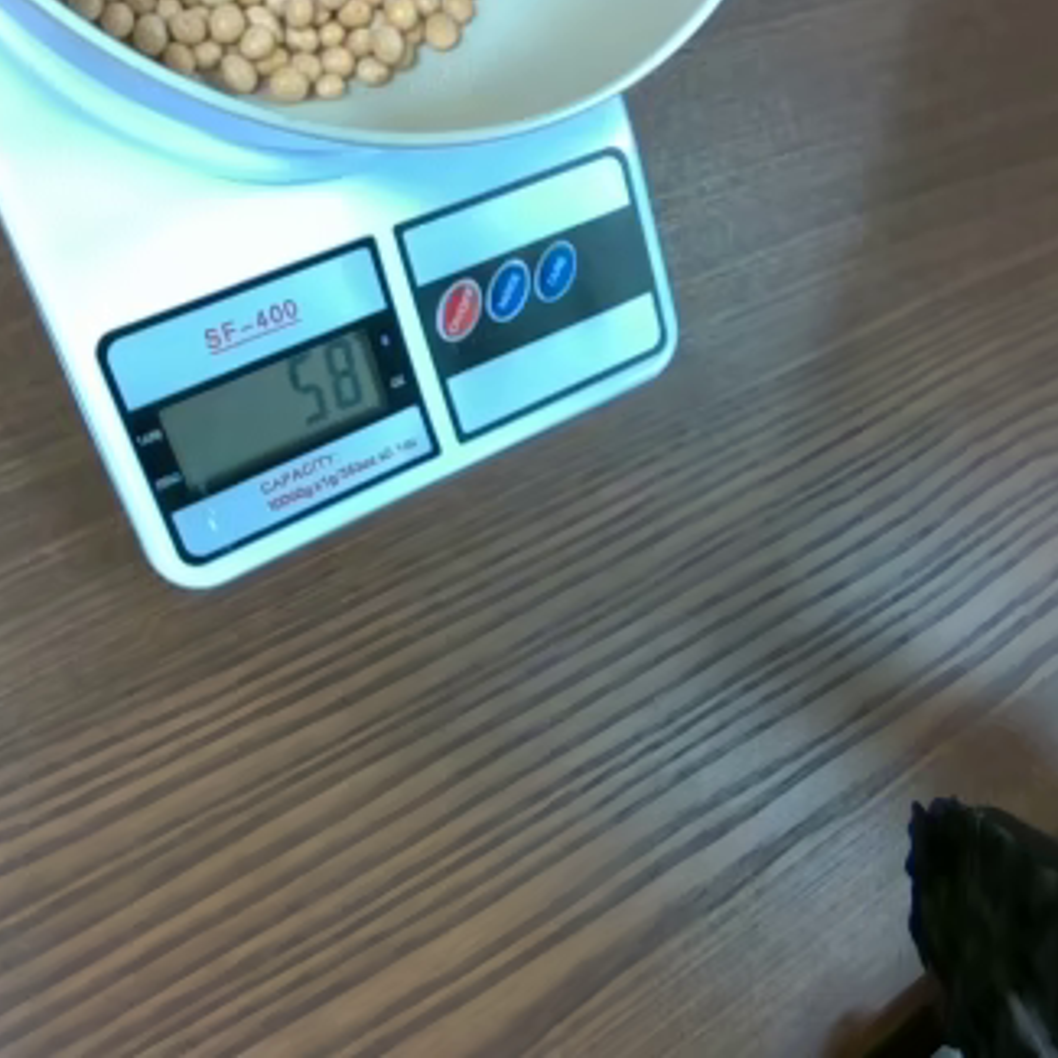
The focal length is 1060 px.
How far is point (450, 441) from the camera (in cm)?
26.2
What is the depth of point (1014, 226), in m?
0.36
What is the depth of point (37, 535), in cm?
23.8
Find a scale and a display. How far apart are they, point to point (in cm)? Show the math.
Scale: at (340, 314), depth ≈ 24.3 cm
Display: at (245, 421), depth ≈ 23.7 cm
Difference across the image ≈ 3.2 cm
Depth difference = 24.3 − 23.7 = 0.6 cm
Total distance = √(difference across the image² + depth difference²) = √(3.2² + 0.6²) = 3.3 cm
